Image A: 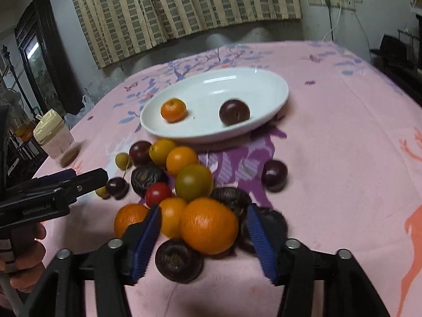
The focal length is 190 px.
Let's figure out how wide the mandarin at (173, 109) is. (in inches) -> Around 1.7 inches
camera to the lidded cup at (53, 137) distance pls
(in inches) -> Around 11.8 inches
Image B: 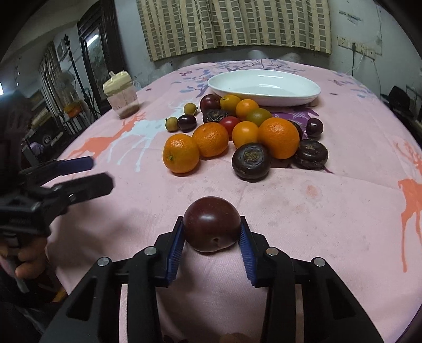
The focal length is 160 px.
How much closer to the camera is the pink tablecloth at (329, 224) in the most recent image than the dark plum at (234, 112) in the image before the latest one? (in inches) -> 4.8 inches
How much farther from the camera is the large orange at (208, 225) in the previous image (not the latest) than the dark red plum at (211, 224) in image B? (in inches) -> 1.0 inches
